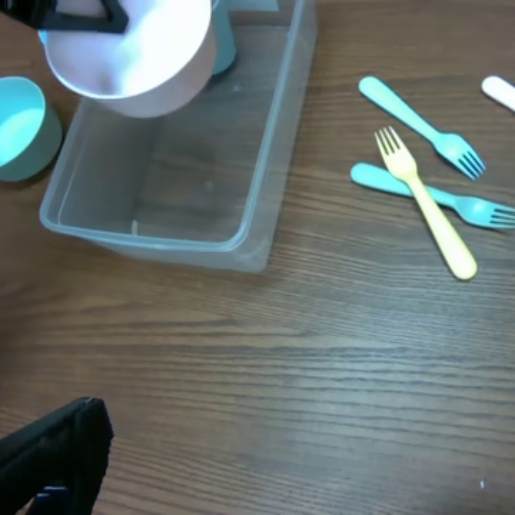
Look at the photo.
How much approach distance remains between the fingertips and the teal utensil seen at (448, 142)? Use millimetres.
372
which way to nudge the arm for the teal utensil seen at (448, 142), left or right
right
